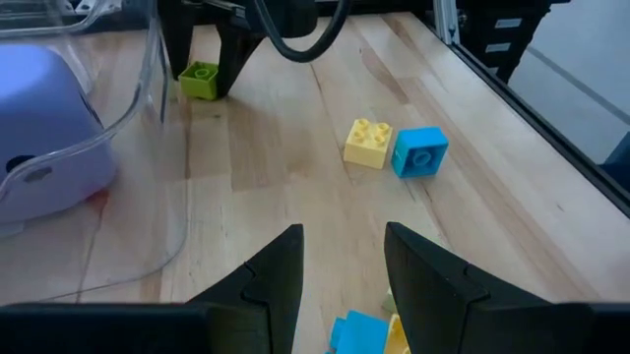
Question: Which item is farther from the fingertips of the robot's gripper, the green block at 198,78 or the blue block at 420,146?
Answer: the green block

Question: To get to the yellow block at 370,134 in this view, which way must the green block at 198,78 slide, left or right?
Answer: right

Question: Image-space vertical direction needed to move the yellow block at 370,134 onto the green block at 198,78: up or down?
Answer: up

